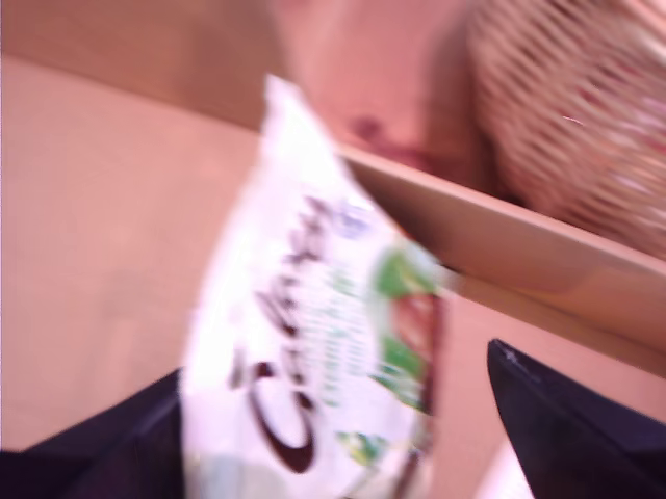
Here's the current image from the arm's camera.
How far is pixel (351, 215) from me, looking through this camera? Tell me briefly.

16.0 centimetres.

Check which of pixel (568, 419) and pixel (495, 316) is farther from the camera. Answer in a sentence.

The more distant is pixel (495, 316).

Pixel (503, 263) is how far from pixel (566, 282)? Tell me briefly.

Estimated: 2.5 centimetres.

Give me the depth of pixel (551, 375). Answer in a sentence.

I'd estimate 10.6 centimetres.

